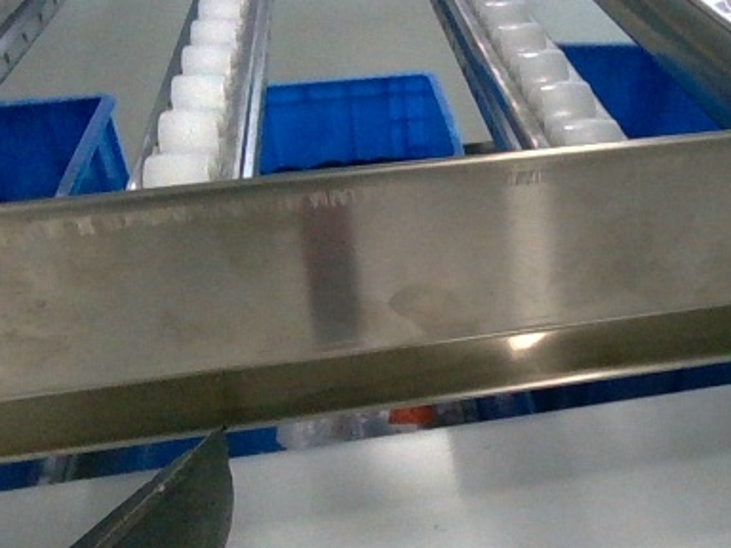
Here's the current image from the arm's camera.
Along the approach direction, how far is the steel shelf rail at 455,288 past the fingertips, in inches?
5.2 in
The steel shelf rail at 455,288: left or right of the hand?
Left
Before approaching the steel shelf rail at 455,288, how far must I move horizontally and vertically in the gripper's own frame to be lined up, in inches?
0.5 in to the left, 1.8 in down
